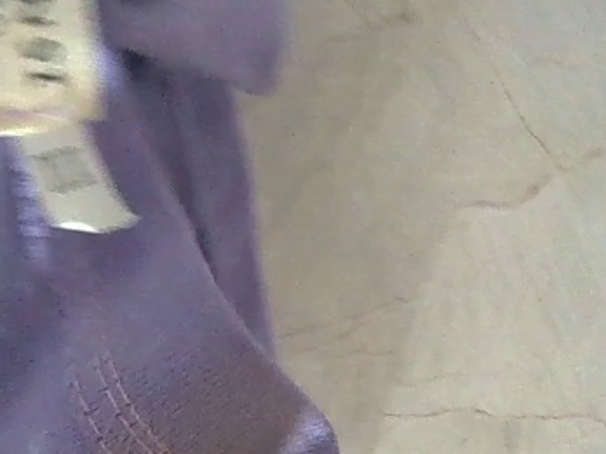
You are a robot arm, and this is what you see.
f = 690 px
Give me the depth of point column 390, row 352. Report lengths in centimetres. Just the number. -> 15.5
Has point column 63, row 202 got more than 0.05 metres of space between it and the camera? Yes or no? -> yes
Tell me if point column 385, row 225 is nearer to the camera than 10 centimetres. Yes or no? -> no
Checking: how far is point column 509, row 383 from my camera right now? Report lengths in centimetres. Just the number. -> 17.1
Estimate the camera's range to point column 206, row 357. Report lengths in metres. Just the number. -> 0.094
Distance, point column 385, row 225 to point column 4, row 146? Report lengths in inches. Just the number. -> 3.2
